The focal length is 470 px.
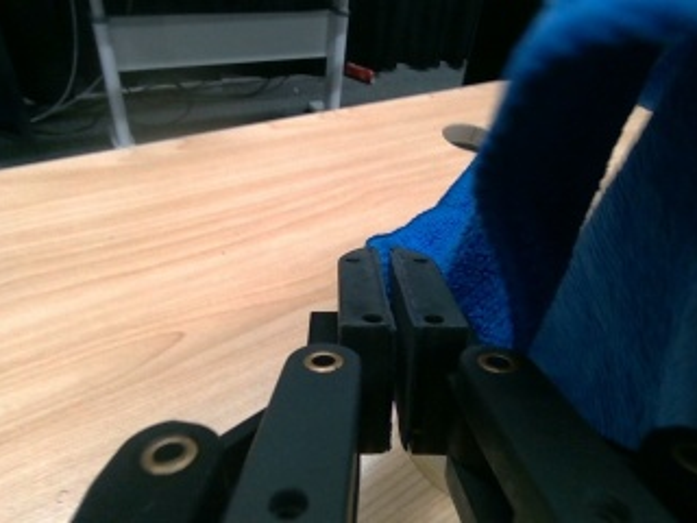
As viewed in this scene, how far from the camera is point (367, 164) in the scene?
337 mm

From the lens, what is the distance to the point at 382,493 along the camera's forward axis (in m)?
0.168

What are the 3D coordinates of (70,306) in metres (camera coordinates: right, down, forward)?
(-0.128, 0.021, 0.212)

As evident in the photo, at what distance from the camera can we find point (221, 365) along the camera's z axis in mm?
200

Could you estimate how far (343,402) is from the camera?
0.207ft

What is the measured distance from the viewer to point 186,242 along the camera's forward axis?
0.832 feet

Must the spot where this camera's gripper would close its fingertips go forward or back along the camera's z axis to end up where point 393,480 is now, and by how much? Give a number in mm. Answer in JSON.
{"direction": "forward", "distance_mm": 60}

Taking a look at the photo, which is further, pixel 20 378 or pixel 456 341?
pixel 20 378

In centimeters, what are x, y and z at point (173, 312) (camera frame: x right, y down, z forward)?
(-8.2, 2.4, 21.7)

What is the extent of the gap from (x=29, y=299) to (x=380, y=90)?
2.067 metres

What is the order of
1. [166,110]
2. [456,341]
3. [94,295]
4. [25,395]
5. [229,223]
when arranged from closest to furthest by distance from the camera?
[456,341] < [25,395] < [94,295] < [229,223] < [166,110]

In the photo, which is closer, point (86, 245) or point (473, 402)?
point (473, 402)

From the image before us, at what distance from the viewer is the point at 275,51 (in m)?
1.530

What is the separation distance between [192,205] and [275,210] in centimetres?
4.9

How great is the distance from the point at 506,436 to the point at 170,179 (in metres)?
0.282

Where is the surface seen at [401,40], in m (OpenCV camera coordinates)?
(0.255, -1.061, 2.263)

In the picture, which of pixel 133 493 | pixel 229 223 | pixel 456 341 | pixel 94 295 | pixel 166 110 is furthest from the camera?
pixel 166 110

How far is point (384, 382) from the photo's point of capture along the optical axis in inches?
3.23

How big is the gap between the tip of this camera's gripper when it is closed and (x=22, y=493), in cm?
14.1

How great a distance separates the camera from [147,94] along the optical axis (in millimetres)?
1757

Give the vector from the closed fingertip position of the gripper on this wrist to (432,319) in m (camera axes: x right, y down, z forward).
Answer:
(0.007, 0.003, -0.031)

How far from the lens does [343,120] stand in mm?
385

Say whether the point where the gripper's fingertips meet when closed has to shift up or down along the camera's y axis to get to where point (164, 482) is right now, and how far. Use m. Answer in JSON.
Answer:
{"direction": "down", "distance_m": 0.018}

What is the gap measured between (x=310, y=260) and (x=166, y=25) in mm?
1355

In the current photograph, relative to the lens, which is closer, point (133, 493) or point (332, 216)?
point (133, 493)

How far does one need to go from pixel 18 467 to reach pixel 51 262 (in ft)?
0.351

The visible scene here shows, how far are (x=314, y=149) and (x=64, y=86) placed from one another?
5.276ft
